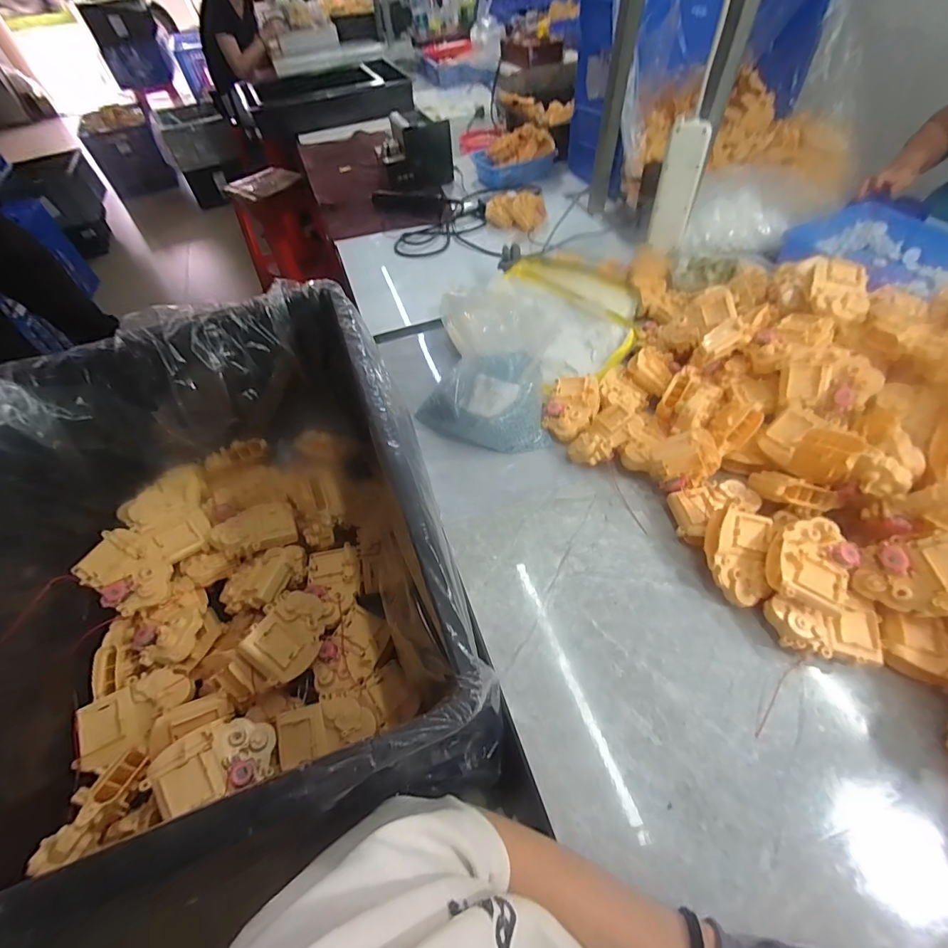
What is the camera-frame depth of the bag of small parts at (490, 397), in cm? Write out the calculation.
Edge pixels: (415, 412), (542, 411)
True size across the line of sight ≈ 17.5 cm
Size in the image = √((542 − 415)² + (412 − 411)²) = 127 px
Focal length ≈ 430 px
Depth = focal length × true size ÷ size in the image = 430 × 17.5 ÷ 127 = 59.3 cm
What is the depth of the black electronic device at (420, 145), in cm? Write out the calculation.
Edge pixels: (415, 110), (415, 189)
True size across the line of sight ≈ 21.1 cm
Size in the image = 189 − 110 = 79 px
Depth = focal length × true size ÷ size in the image = 430 × 21.1 ÷ 79 = 114.8 cm
